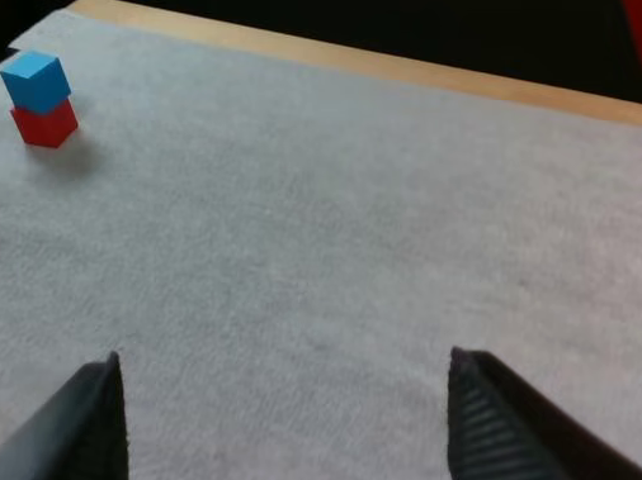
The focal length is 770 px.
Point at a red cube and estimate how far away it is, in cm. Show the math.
Position in the image: (47, 131)
Edge pixels: (19, 130), (76, 120)
Size in pixels = √((76 − 19)² + (130 − 120)²) = 58 px
Actual size ≈ 5.3 cm
Distance = focal length × actual size / size in pixels = 770 × 5.3 / 58 = 70.4 cm
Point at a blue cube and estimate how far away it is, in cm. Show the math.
Position in the image: (36, 80)
Edge pixels: (23, 55), (50, 110)
Size in pixels = √((50 − 23)² + (110 − 55)²) = 61 px
Actual size ≈ 5.7 cm
Distance = focal length × actual size / size in pixels = 770 × 5.7 / 61 = 72.0 cm
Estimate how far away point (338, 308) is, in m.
0.536
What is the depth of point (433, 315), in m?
0.519
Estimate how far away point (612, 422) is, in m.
0.443
